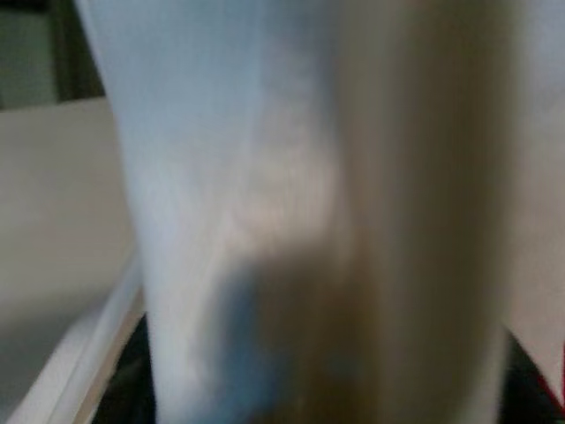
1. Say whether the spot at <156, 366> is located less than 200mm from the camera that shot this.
yes
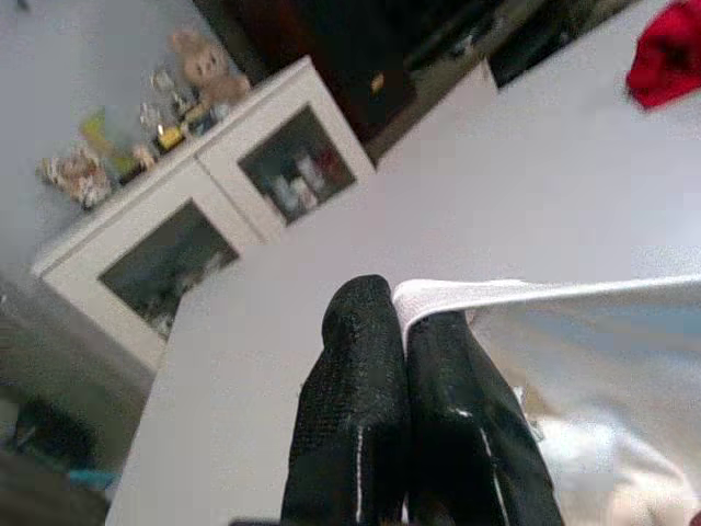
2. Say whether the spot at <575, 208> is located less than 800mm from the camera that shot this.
yes
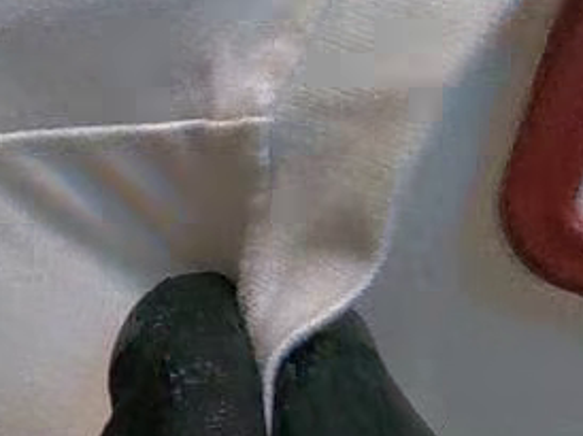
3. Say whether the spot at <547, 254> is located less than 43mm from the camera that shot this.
no
